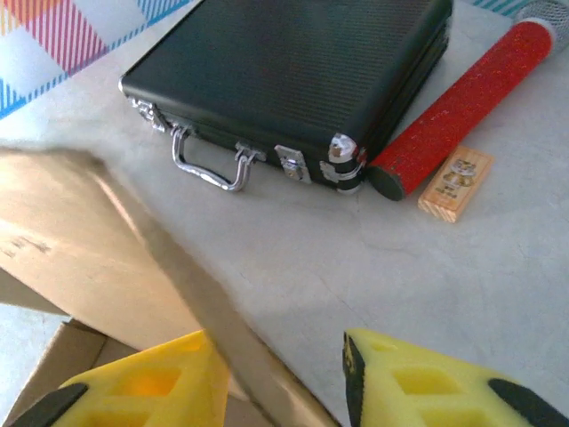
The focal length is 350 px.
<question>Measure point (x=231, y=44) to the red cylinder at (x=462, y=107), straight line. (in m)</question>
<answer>distance from point (x=231, y=44) to the red cylinder at (x=462, y=107) is roughly 0.231 m</answer>
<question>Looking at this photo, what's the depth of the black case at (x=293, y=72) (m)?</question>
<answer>The black case at (x=293, y=72) appears at a camera distance of 0.304 m.</answer>
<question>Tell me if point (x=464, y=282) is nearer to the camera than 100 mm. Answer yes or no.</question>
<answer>no</answer>
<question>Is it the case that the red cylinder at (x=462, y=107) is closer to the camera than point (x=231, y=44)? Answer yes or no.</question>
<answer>yes</answer>
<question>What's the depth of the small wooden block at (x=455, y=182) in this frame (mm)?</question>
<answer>In camera coordinates, the small wooden block at (x=455, y=182) has a depth of 262 mm.</answer>
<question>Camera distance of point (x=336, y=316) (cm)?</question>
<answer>The estimated depth of point (x=336, y=316) from the camera is 25.0 cm.</answer>
